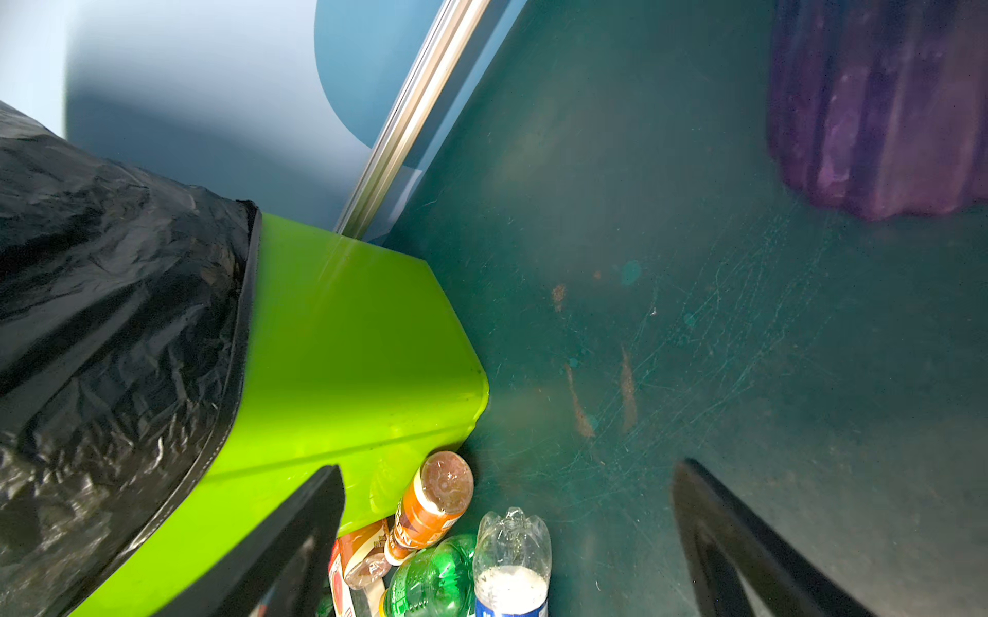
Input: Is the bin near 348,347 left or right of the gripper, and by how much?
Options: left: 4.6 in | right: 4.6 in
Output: left: 4.6 in
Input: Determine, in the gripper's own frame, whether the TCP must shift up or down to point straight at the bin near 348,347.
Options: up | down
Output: down
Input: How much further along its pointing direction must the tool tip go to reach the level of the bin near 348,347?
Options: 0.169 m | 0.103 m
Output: 0.169 m
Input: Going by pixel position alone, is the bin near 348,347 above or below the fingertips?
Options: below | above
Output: above
